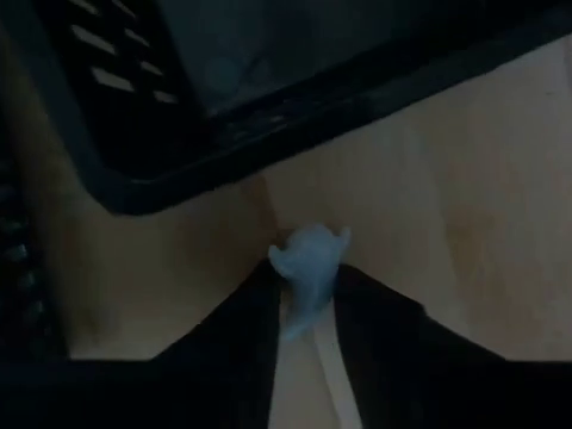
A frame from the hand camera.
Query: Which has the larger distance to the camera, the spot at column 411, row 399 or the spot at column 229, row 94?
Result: the spot at column 229, row 94
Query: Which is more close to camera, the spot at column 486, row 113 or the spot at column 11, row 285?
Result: the spot at column 11, row 285
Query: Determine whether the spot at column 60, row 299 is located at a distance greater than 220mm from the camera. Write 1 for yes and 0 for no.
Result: 0
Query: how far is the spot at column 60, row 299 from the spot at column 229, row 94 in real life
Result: 70mm
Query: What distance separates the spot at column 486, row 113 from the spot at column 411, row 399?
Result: 80mm
